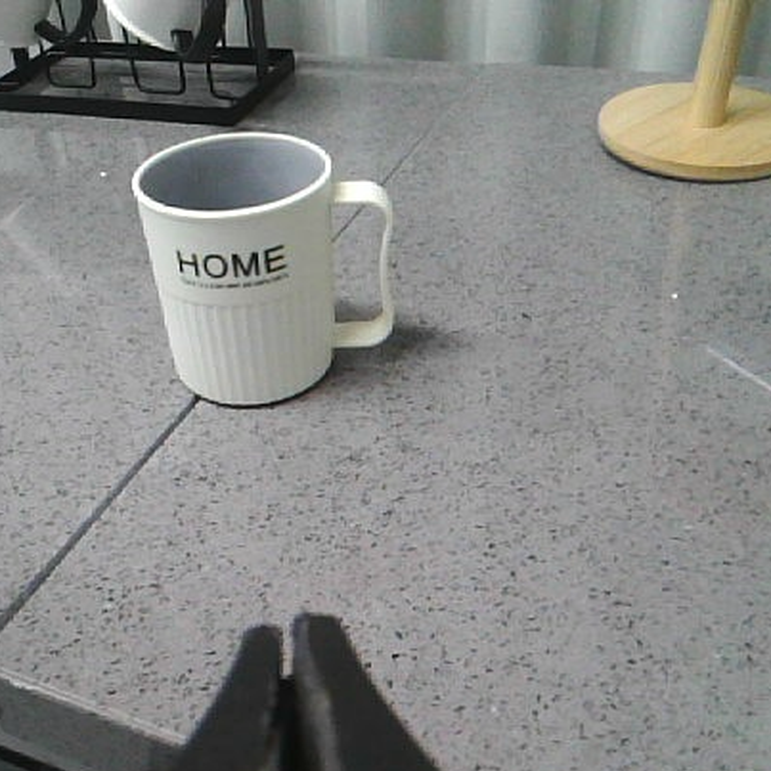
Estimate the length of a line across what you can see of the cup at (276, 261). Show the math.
Actual size ≈ 11.4 cm
Edge pixels: (246, 133), (306, 386)
Apparent size = √((306 − 246)² + (386 − 133)²) = 260 px
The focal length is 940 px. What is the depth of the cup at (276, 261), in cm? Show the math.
Depth = focal length × actual size ÷ apparent size = 940 × 11.4 ÷ 260 = 41.2 cm
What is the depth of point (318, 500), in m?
0.375
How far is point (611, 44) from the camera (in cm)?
72.6
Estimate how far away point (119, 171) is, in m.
0.638
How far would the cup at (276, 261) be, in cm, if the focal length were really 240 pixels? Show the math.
Depth = focal length × actual size ÷ apparent size = 240 × 11.4 ÷ 260 = 10.5 cm
